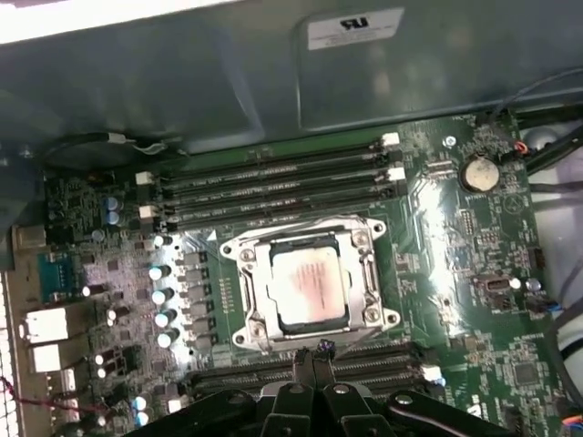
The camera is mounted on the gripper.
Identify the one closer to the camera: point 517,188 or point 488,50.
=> Point 488,50.
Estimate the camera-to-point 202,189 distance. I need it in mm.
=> 228mm.
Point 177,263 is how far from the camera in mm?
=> 227mm.
